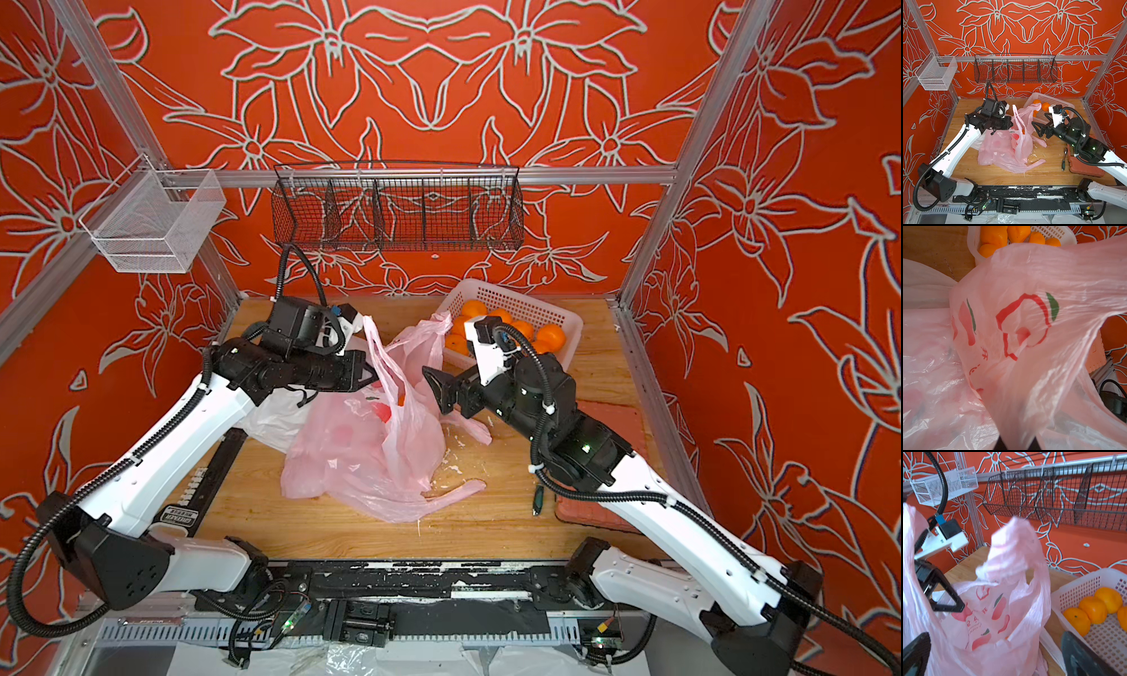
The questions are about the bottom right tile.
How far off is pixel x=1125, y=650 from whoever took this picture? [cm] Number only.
41.3
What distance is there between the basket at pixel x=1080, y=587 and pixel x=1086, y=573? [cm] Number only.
19.2
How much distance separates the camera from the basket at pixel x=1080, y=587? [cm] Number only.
48.0
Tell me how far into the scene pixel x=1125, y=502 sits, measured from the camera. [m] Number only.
0.436
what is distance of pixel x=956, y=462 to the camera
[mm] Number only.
669
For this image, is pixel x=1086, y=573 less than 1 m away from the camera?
yes
